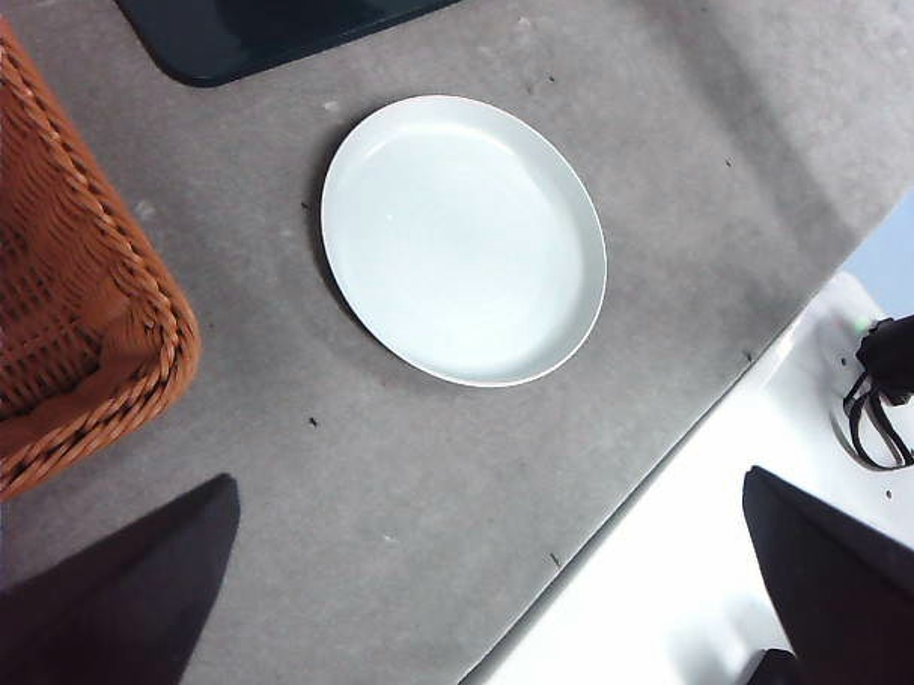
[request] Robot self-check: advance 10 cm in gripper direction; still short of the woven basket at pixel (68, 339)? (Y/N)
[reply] Y
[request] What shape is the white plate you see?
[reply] Round, with a raised rim
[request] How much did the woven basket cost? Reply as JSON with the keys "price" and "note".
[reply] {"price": null, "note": "I can't tell the price from the photo."}
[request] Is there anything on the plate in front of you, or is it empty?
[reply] The plate is empty.
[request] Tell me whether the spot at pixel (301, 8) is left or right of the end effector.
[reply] The spot at pixel (301, 8) lies to the gripper's left.
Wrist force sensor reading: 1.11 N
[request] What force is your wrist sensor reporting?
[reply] 1.11 N
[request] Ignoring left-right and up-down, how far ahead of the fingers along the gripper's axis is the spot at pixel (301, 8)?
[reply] Moving straight along its axis, the tool tip reaches the level of the spot at pixel (301, 8) after 35.0 cm.
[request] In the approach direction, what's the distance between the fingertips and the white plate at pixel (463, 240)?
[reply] To be level with the white plate at pixel (463, 240), the gripper must still advance 30.9 cm.
